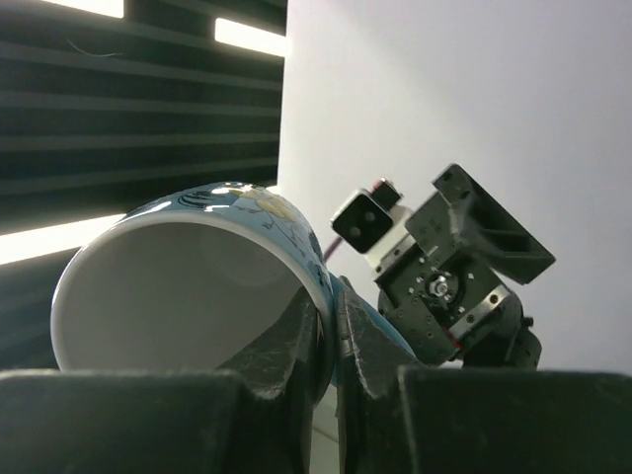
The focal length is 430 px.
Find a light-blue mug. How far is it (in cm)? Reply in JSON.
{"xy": [181, 283], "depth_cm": 17.5}
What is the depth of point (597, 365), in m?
0.69
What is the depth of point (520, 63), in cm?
63.8
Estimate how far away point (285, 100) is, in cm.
87.1
